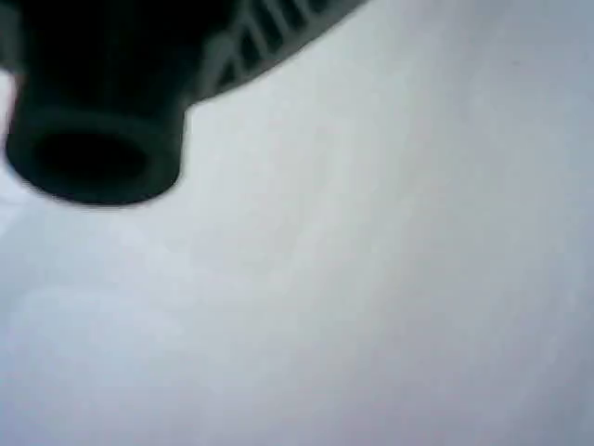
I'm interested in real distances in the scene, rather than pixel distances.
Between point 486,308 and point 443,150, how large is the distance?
0.331ft

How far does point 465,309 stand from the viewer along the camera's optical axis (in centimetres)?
25.9

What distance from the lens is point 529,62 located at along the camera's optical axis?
0.777ft

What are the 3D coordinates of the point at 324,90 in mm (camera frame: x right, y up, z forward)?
(18, 71, 237)

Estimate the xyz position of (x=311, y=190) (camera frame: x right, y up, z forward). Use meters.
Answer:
(0.012, 0.015, 0.246)

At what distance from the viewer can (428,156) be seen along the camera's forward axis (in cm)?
24.3

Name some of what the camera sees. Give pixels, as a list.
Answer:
- black sleeve (94, 150)

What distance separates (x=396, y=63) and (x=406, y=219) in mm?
89

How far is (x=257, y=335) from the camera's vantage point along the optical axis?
0.258 m

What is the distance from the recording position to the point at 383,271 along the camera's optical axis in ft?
0.834

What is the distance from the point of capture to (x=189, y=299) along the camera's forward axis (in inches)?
10.00

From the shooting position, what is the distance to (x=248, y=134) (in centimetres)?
24.0

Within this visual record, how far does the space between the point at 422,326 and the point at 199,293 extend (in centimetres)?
13.8

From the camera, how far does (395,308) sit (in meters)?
0.258

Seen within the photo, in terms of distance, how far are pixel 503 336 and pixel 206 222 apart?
7.68 inches
